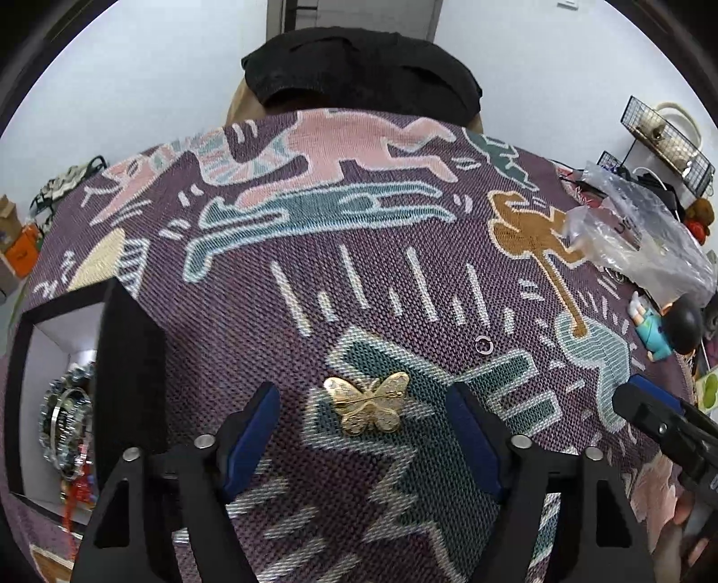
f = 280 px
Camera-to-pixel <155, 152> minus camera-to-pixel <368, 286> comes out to 5cm.
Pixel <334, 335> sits 15cm from the camera.
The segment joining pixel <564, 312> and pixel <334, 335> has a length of 19cm.
